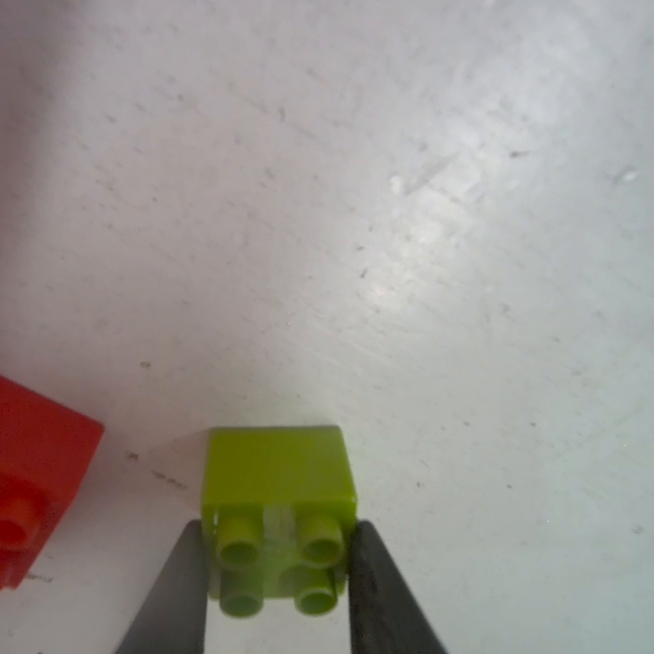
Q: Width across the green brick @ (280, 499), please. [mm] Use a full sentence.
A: The physical width of the green brick @ (280, 499) comes out to 31 mm.
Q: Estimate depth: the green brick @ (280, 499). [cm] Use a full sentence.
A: The green brick @ (280, 499) sits 8.4 cm from the camera.
